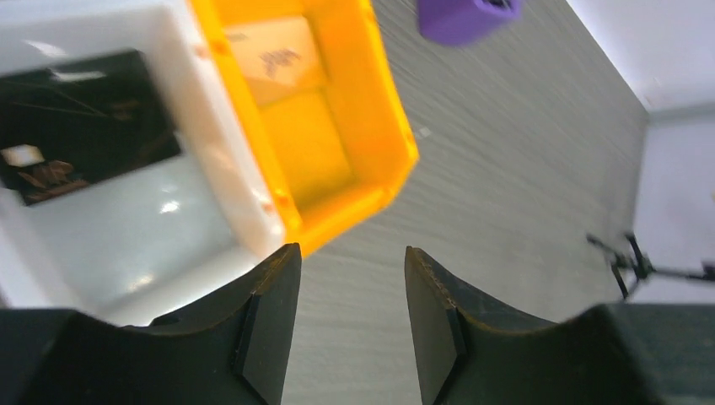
Which way, left or right, would I slide the gripper in a photo edit to move it toward the black card printed VIP?
(A) left (B) right
A
Hooking the black card printed VIP and towing it leftward across the picture would take it which way, away from the centre or toward the centre?
(A) toward the centre (B) away from the centre
B
